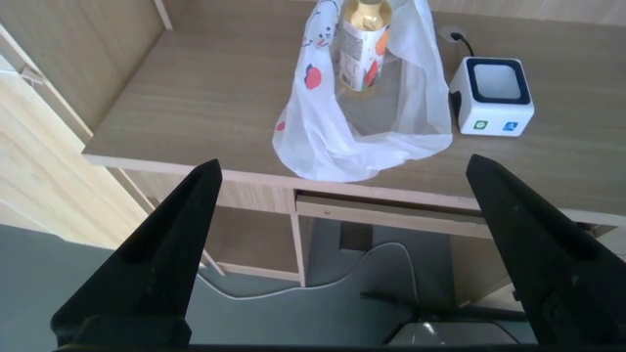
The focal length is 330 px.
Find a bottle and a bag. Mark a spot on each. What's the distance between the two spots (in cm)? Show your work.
Bottle: at (366, 21), depth ~ 45.8 cm
Bag: at (346, 136), depth ~ 36.8 cm
Difference across the image ~ 18.1 cm
Depth difference = 45.8 - 36.8 = 9.0 cm
Straight-line distance = sqrt(difference across the image**2 + depth difference**2) = sqrt(18.1**2 + 9.0**2) = 20.2 cm
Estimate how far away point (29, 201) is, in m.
0.861
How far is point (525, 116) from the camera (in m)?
0.483
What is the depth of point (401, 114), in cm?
52.2
